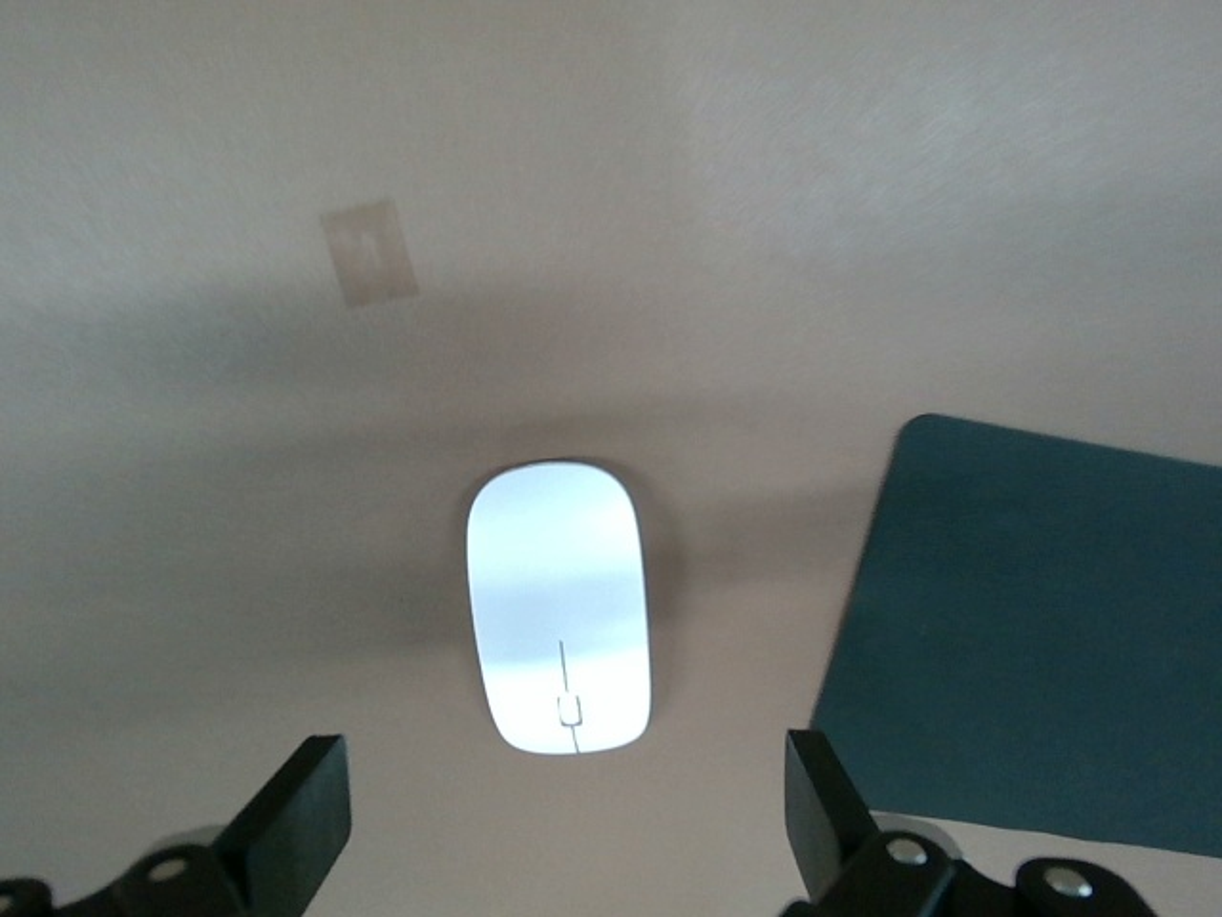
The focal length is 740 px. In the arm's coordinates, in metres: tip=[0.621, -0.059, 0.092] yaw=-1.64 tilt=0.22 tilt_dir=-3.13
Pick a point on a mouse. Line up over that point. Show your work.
Mouse: at (558, 633)
Spot straight below the gripper: (580, 575)
Offset right in the picture ≈ -0.008 m
Offset up in the picture ≈ -0.020 m
Picture right, in the arm's axes = (cos(yaw), sin(yaw)) = (cos(-1.64), sin(-1.64)) = (-0.069, -0.998)
Picture up, in the arm's axes = (-sin(yaw), cos(yaw)) = (0.998, -0.069)
Move = offset right × picture right + offset up × picture up = -0.008 × (-0.069, -0.998) + (-0.020) × (0.998, -0.069) = (-0.019, 0.009) m
Goal = tip + move = (0.621, -0.059) + (-0.019, 0.009) = (0.602, -0.050) m
Length of the move = √((-0.019)² + 0.009²) = 0.021 m
Lined up before the move (within 0.02 m)? 0.021 ≥ 0.02, so no
